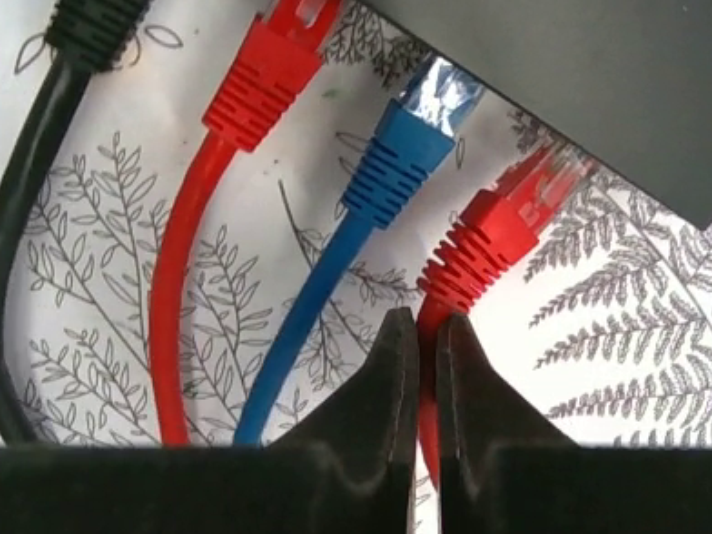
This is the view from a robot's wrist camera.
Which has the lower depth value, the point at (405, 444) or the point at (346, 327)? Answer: point at (405, 444)
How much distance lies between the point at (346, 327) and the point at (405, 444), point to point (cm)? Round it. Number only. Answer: 9
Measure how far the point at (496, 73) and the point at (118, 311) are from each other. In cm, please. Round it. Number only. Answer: 10
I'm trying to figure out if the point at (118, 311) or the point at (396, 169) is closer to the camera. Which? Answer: point at (396, 169)
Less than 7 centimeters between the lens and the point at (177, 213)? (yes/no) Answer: no
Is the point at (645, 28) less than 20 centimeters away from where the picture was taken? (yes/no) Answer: yes
